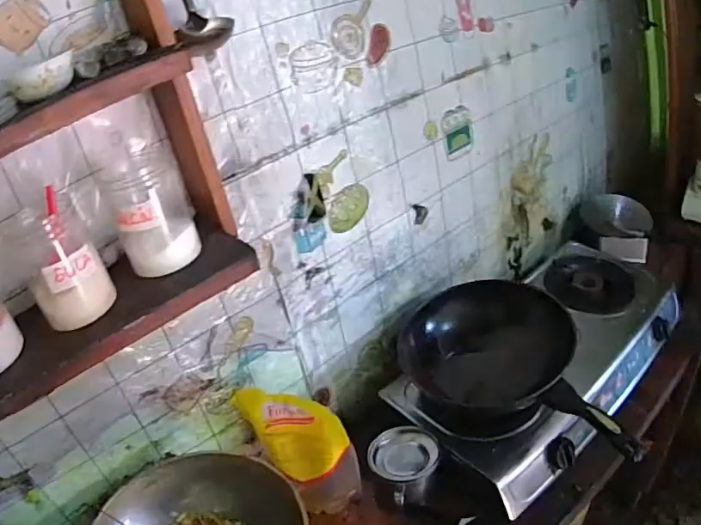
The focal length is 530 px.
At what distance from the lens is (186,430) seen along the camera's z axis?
808 mm

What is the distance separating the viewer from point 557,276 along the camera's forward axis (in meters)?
1.190

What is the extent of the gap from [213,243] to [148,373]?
26.3 cm

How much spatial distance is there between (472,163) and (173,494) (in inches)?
33.54

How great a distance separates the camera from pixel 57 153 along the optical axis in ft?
1.812

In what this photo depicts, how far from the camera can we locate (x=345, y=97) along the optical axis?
818mm

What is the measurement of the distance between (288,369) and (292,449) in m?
0.144

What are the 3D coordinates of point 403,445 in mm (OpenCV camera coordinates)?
(99, 313, 877)

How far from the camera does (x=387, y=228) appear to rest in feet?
3.178

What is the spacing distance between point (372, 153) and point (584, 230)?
769 mm

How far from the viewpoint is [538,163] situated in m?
1.247

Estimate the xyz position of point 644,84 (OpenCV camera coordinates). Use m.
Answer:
(1.097, -0.651, 1.630)

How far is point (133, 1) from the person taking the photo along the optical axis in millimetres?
520

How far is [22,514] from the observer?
2.145 ft

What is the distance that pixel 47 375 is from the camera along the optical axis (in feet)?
1.546

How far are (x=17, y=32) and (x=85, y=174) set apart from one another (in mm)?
202

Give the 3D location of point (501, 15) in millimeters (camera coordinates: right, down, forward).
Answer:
(346, -529, 1024)
